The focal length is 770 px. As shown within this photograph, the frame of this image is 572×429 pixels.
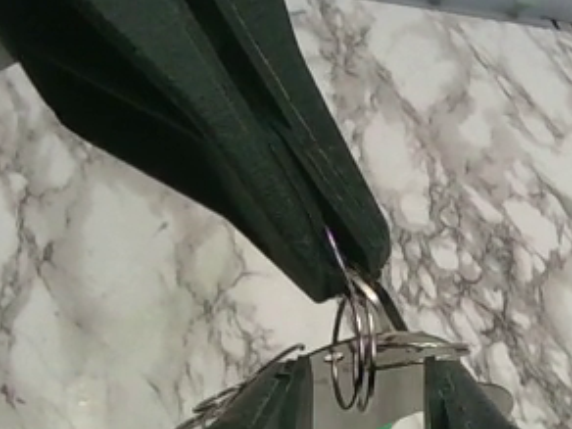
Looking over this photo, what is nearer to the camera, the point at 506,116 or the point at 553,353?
the point at 553,353

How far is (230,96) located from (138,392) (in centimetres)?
29.7

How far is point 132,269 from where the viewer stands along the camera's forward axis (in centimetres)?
45.1

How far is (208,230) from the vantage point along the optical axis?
0.486 meters

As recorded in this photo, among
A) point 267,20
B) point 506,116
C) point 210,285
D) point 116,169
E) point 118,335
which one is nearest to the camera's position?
point 267,20

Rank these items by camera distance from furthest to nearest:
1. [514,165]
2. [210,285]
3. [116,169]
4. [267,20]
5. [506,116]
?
[506,116] > [514,165] > [116,169] > [210,285] > [267,20]

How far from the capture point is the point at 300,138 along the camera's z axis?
13.9cm

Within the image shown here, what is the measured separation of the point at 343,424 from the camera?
0.533 feet

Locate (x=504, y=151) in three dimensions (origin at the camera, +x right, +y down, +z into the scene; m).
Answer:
(0.183, -0.053, 0.631)

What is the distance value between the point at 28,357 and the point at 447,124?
0.378m

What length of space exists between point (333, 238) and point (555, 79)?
653 millimetres

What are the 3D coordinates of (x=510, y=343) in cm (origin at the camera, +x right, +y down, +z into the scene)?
(15.0, 8.6, 49.7)

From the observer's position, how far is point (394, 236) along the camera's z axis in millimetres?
530

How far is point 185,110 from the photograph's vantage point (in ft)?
0.443

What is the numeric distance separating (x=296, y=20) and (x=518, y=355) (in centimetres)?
33.6

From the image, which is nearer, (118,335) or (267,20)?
(267,20)

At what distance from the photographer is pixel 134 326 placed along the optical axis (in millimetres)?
427

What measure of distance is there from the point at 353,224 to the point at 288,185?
0.046 feet

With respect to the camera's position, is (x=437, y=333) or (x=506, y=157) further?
(x=506, y=157)

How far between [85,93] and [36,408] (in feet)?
0.833

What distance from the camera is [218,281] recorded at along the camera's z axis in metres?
0.463

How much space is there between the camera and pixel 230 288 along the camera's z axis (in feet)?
1.515

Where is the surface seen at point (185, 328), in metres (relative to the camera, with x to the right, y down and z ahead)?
(-0.055, 0.064, 0.435)
